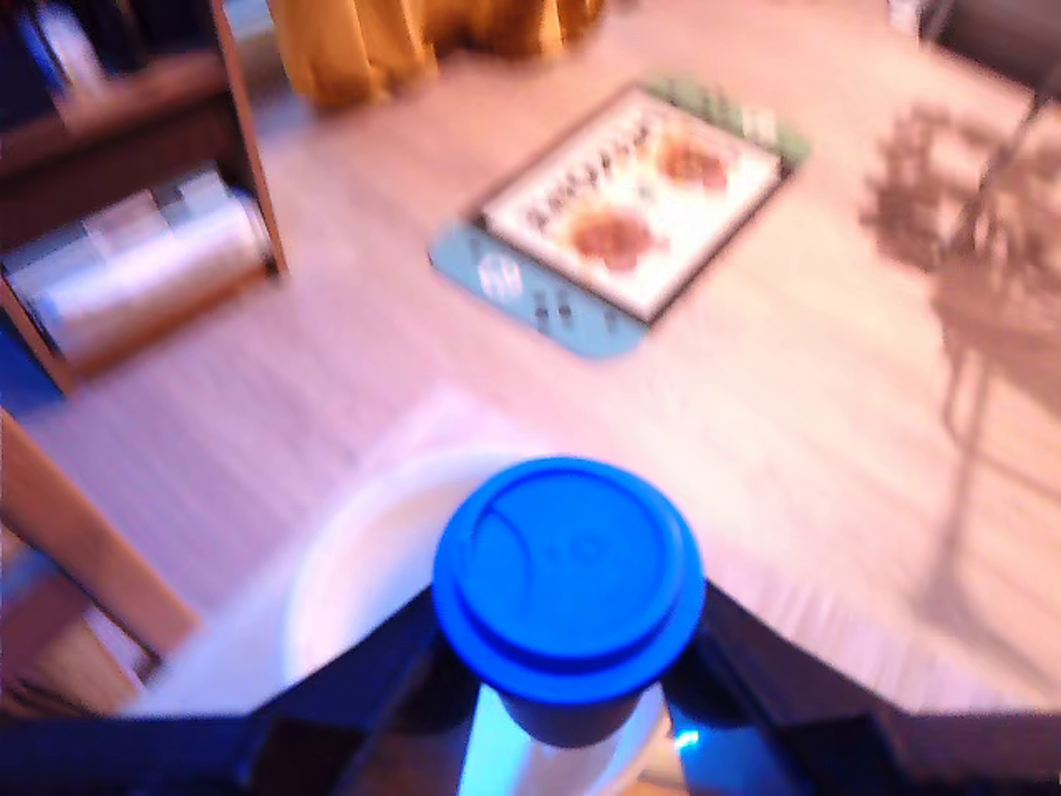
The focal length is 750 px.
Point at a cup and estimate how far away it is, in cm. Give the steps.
Pixel: (569, 587)
Edges: (473, 492), (658, 678)
Apparent size = sqrt((658 - 473)^2 + (678 - 492)^2) = 262 px
True size: about 3.4 cm
Distance from the camera = focal length * true size / apparent size = 750 * 3.4 / 262 = 9.7 cm
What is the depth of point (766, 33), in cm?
203.8
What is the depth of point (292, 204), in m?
1.429
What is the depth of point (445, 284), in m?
1.344
